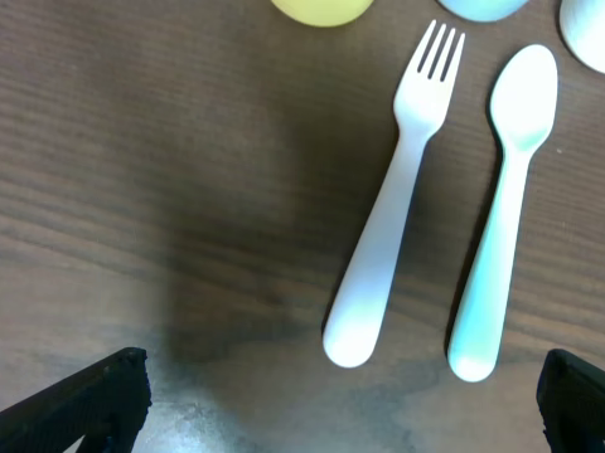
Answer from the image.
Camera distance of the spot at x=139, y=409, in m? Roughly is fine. 0.10 m
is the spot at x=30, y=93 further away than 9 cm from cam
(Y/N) Y
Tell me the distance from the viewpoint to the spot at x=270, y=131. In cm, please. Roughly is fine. 18 cm
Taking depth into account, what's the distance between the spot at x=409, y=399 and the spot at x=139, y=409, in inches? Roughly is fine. 5 in
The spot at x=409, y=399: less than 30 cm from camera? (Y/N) Y
